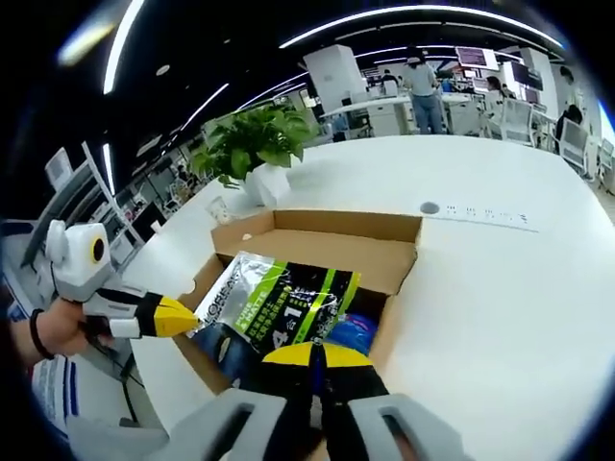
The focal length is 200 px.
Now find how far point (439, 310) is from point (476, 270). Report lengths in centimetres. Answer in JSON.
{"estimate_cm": 8.8}
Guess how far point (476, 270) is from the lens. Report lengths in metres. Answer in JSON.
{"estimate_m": 0.220}
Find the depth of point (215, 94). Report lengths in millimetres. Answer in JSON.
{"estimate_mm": 3569}
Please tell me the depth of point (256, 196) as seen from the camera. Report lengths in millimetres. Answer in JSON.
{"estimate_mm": 594}
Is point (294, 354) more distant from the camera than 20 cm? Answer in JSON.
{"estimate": false}
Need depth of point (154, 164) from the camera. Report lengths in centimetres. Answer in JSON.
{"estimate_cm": 409.4}
